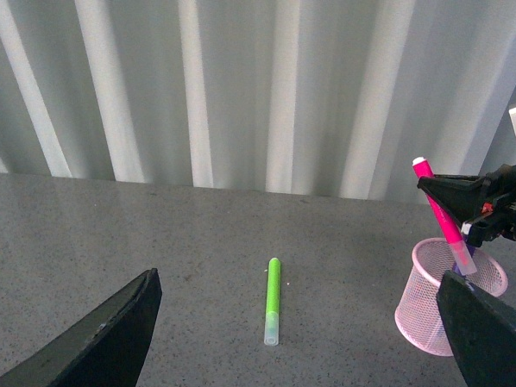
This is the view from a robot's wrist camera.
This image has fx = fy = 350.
Prompt: how far is the pink pen in front of gripper along the direction its pointing
Reply in plain English.
Response: 0.194 m more.

Prompt: Estimate the left/right move needed to align the gripper with the pink pen. Reply in plain English.
Response: 0.189 m to the right.

